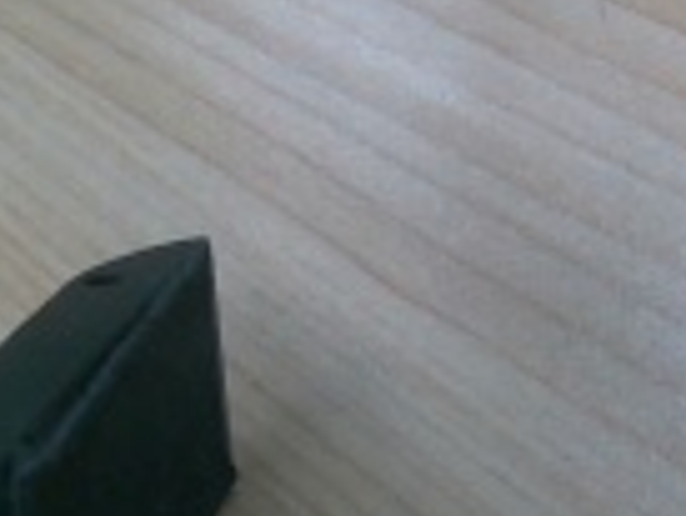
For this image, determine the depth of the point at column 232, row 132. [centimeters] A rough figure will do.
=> about 12 centimeters
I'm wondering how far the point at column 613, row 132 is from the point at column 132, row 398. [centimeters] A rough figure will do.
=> about 6 centimeters
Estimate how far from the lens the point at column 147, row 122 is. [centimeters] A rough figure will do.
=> about 13 centimeters
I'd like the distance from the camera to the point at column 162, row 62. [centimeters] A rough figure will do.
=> about 13 centimeters
